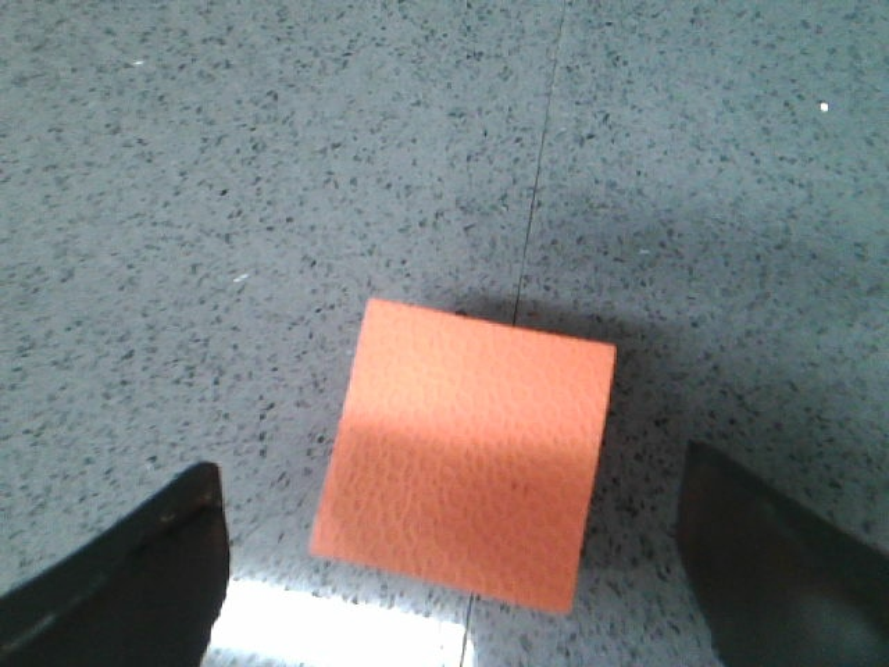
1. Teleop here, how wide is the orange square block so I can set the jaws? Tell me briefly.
About 5.9 centimetres.
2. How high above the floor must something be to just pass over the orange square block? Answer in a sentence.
Its top is 6.2 centimetres up.
